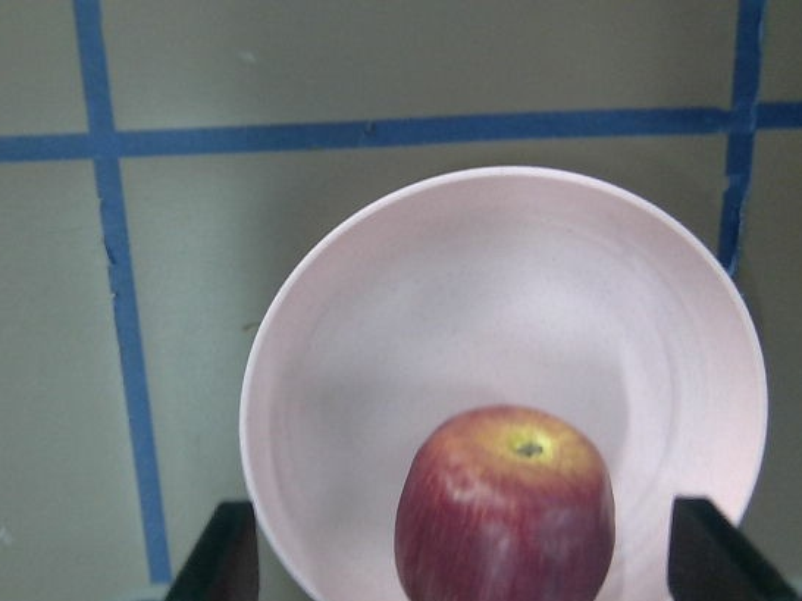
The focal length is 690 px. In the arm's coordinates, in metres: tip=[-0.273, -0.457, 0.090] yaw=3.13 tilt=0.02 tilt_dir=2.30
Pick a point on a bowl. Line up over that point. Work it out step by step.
Bowl: at (538, 287)
Where the gripper would land: (443, 382)
Error right in the picture ≈ 0.037 m
Error up in the picture ≈ 0.037 m
Picture right, in the arm's axes = (cos(yaw), sin(yaw)) = (cos(3.13), sin(3.13)) = (-1.000, 0.012)
Picture up, in the arm's axes = (-sin(yaw), cos(yaw)) = (-0.012, -1.000)
Move = error right × picture right + error up × picture up = 0.037 × (-1.000, 0.012) + 0.037 × (-0.012, -1.000) = (-0.037, -0.037) m
Target = tip + move = (-0.273, -0.457) + (-0.037, -0.037) = (-0.310, -0.494) m
Distance to move = √((-0.037)² + (-0.037)²) = 0.052 m
Lined up before the move (within 0.02 m)? 0.052 ≥ 0.02, so no
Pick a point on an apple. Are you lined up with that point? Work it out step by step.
Apple: at (506, 513)
Where the gripper would land: (443, 382)
Error right in the picture ≈ 0.016 m
Error up in the picture ≈ -0.023 m
Picture right, in the arm's axes = (cos(yaw), sin(yaw)) = (cos(3.13), sin(3.13)) = (-1.000, 0.012)
Picture up, in the arm's axes = (-sin(yaw), cos(yaw)) = (-0.012, -1.000)
Move = error right × picture right + error up × picture up = 0.016 × (-1.000, 0.012) + (-0.023) × (-0.012, -1.000) = (-0.016, 0.023) m
Target = tip + move = (-0.273, -0.457) + (-0.016, 0.023) = (-0.289, -0.434) m
Distance to move = √((-0.016)² + 0.023²) = 0.028 m
Lined up (within 0.02 m)? 0.028 ≥ 0.02, so no
